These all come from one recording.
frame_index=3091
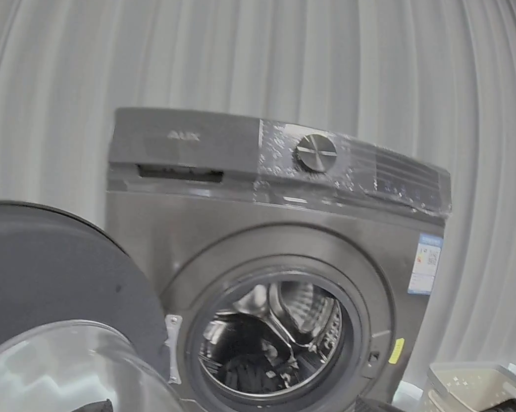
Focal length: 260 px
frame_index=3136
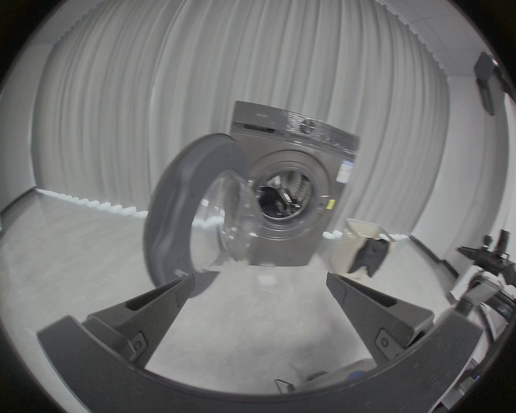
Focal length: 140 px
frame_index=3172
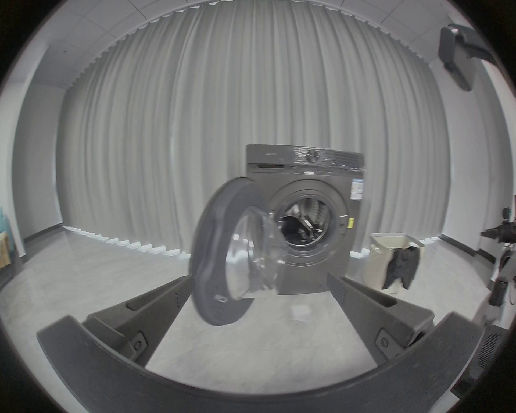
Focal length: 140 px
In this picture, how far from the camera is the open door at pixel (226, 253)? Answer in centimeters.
approximately 28.7cm
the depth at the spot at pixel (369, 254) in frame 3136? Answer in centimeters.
approximately 64.1cm
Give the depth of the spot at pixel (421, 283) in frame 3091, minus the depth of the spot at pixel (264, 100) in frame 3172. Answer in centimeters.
-50.8cm
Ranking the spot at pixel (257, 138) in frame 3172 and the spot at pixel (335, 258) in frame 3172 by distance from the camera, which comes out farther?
the spot at pixel (257, 138) in frame 3172
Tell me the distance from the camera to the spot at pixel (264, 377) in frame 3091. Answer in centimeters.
approximately 58.1cm
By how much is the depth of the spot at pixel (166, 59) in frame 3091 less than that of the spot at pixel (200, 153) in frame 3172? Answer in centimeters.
17.1cm
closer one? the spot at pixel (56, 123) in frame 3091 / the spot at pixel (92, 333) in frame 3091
the spot at pixel (92, 333) in frame 3091
